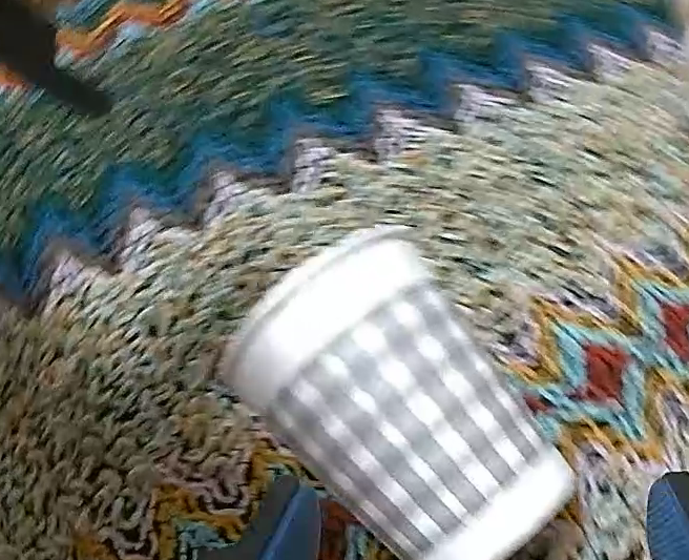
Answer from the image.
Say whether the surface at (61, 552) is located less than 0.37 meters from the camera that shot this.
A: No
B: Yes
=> B
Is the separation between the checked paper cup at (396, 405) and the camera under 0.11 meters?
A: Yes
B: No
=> B
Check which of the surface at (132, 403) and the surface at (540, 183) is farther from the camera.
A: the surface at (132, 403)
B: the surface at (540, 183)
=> B
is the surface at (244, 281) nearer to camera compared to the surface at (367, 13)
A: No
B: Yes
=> B
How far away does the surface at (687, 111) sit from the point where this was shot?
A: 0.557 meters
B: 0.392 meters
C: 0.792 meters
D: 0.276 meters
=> D
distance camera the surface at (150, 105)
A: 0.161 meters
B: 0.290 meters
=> B
